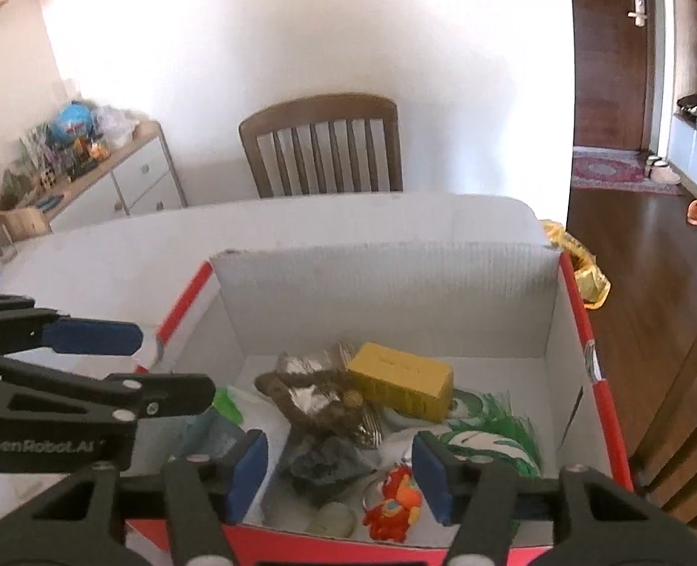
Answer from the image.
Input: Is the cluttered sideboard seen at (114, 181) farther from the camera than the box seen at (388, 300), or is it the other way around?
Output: The cluttered sideboard.
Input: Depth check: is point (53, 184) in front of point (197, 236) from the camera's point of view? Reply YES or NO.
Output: NO
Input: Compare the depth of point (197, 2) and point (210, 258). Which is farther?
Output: Point (197, 2) is farther.
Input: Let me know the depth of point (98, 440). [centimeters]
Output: I'd estimate 11.1 centimetres.
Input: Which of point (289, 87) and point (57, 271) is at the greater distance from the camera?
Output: Point (289, 87).
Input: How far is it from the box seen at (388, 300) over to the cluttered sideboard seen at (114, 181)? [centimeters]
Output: ~107.9 centimetres
